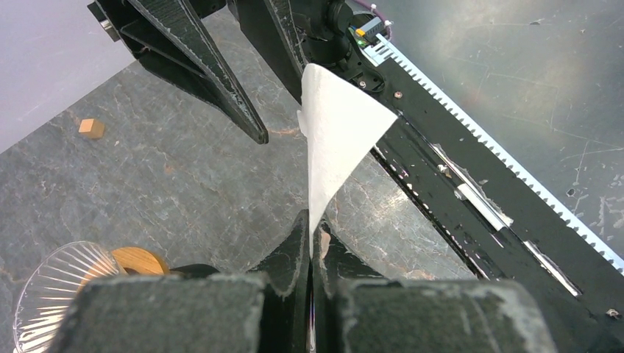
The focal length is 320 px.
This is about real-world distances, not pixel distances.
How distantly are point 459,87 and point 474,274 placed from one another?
25.5cm

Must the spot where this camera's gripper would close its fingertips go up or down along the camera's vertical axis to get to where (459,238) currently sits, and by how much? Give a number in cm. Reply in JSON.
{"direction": "down", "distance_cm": 5.6}

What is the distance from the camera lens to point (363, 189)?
0.43 m

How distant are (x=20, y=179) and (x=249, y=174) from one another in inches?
17.36

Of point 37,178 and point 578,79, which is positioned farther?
point 37,178

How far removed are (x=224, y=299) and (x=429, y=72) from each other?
1.641 ft

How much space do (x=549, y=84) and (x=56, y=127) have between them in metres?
0.82

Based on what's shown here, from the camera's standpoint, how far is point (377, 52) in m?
0.50

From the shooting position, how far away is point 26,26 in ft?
1.68

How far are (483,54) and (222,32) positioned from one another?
445 millimetres

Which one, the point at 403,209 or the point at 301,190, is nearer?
the point at 403,209

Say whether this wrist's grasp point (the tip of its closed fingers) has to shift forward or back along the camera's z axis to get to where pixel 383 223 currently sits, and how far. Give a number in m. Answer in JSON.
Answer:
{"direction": "forward", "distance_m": 0.263}

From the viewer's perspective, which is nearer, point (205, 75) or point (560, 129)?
point (205, 75)

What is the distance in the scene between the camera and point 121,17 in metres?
0.14

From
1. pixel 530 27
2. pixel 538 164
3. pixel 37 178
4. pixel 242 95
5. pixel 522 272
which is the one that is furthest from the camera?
pixel 37 178

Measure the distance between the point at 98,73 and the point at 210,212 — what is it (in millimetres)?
392

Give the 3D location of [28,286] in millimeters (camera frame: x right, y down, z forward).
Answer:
(-238, 90, 261)

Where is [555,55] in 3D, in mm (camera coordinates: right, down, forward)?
(331, -169, 436)

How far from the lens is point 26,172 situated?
57.1cm

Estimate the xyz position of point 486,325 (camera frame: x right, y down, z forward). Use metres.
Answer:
(0.016, 0.014, 0.031)

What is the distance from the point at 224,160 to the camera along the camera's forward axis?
492 millimetres

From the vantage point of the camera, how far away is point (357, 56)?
0.49 m

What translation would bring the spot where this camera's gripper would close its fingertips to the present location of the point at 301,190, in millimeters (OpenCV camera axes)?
(-20, 0, 301)

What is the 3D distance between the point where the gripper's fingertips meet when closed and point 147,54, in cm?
11.7

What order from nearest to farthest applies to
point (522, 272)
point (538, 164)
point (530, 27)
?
point (522, 272)
point (538, 164)
point (530, 27)

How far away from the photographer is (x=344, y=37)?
0.45 meters

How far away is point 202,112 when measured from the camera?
0.53m
